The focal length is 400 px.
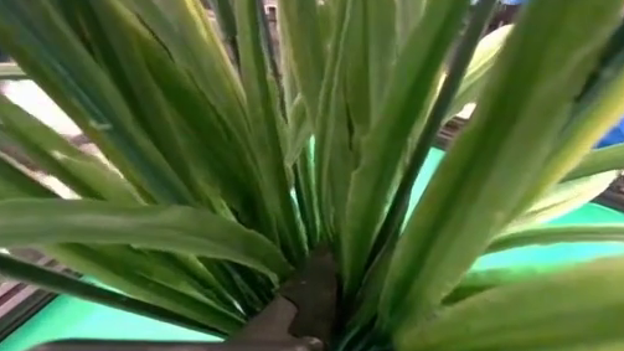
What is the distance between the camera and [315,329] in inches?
2.38

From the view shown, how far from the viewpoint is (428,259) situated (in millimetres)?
81

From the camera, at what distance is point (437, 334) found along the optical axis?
60mm

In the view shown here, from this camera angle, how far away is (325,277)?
8.2cm

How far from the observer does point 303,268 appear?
0.282ft

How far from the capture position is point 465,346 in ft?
0.187

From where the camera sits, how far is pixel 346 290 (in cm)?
9.2
